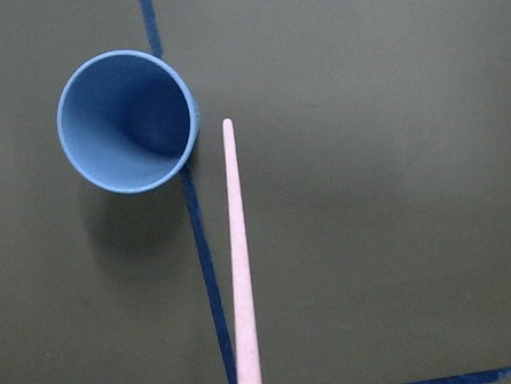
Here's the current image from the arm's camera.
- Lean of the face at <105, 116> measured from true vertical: 8°
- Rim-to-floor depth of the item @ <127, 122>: 106 mm
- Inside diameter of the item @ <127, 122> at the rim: 77 mm
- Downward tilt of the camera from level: 81°
